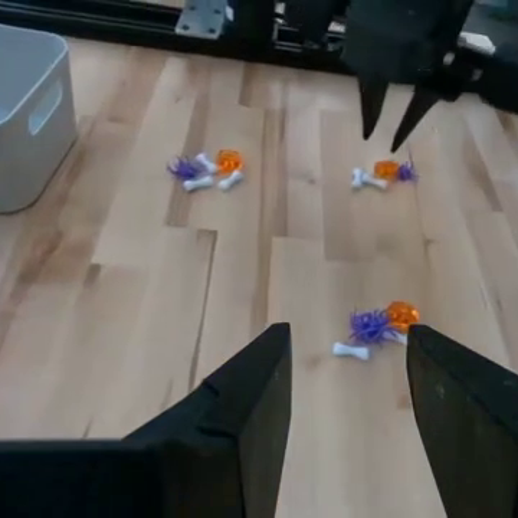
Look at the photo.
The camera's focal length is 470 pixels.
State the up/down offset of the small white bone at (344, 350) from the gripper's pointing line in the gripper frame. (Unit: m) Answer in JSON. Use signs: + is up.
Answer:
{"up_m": -0.110}
